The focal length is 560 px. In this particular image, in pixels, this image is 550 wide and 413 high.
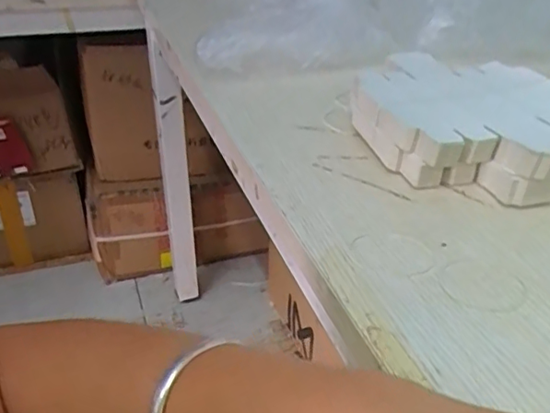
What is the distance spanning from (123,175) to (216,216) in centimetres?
25.4

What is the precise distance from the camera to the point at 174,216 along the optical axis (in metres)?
1.35

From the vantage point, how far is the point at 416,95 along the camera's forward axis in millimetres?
529

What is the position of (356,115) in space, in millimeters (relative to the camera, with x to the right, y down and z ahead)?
(79, -88, 549)

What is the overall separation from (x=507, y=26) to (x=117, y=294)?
1139 millimetres

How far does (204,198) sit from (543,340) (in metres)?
1.10

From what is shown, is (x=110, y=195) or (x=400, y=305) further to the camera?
(x=110, y=195)

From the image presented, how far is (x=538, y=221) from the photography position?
0.44m

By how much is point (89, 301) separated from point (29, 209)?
285 mm

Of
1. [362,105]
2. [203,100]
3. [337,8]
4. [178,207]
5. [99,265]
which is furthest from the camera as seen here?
[99,265]

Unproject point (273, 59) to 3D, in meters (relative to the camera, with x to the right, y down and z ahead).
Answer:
(-0.002, -0.169, 0.657)

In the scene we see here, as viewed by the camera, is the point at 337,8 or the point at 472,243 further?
the point at 337,8

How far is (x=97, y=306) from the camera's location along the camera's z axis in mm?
1518

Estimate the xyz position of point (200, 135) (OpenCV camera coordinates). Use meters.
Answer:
(-0.170, -0.160, 1.298)

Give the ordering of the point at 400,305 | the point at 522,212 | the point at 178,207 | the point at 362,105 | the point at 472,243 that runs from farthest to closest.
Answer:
the point at 178,207
the point at 362,105
the point at 522,212
the point at 472,243
the point at 400,305

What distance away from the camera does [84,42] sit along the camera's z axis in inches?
43.79

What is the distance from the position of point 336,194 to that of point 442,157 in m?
0.09

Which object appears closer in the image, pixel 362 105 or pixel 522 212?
pixel 522 212

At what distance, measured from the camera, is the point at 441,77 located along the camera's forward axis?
57.0 cm

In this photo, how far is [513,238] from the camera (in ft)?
1.37

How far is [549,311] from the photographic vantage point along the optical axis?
0.35 meters

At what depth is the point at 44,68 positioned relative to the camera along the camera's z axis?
1.21 meters

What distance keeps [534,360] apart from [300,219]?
19.1 centimetres
